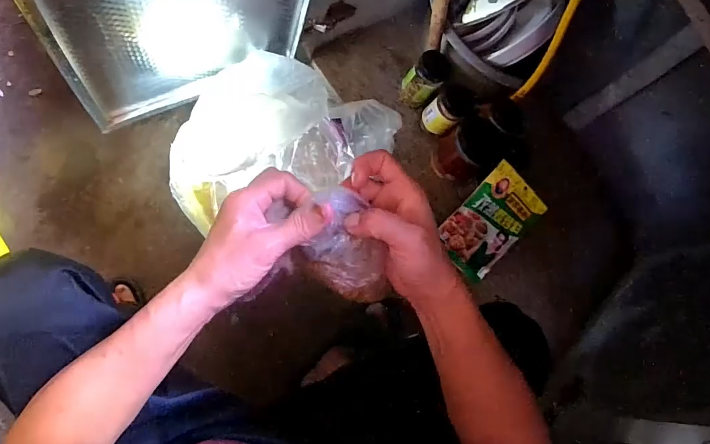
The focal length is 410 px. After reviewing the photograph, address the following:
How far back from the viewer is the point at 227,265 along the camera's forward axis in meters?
0.29

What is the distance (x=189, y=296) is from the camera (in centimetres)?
27.9

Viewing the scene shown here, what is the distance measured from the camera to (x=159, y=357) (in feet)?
0.92

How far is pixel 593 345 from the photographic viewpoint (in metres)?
0.73

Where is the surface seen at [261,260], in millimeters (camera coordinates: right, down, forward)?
(-67, 29, 293)

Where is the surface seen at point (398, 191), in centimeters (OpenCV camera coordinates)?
(3.5, -2.4, 32.8)

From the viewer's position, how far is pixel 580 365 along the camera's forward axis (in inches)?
28.64

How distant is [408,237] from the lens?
1.025 ft

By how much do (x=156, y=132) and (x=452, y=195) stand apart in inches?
23.63

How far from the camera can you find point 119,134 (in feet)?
2.43

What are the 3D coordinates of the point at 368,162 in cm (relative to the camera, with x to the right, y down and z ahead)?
(1.1, -4.7, 33.3)

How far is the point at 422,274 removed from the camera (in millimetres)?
323

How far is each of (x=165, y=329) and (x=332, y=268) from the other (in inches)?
5.59

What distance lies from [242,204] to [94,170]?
0.62 m

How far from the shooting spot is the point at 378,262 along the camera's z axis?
35.0cm
